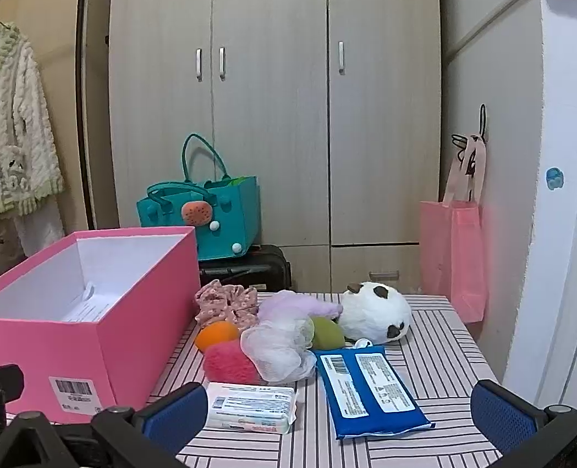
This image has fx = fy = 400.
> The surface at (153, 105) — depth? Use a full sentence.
The camera depth at the surface at (153, 105) is 119.7 centimetres.
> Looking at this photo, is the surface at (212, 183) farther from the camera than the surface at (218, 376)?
Yes.
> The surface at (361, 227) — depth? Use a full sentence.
Along the camera's viewing axis, the surface at (361, 227) is 127.9 centimetres out.
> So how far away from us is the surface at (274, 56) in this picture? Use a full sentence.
The range from the camera to the surface at (274, 56) is 115.1 centimetres.
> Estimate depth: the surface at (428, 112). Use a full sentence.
The surface at (428, 112) is at a depth of 117.5 centimetres.
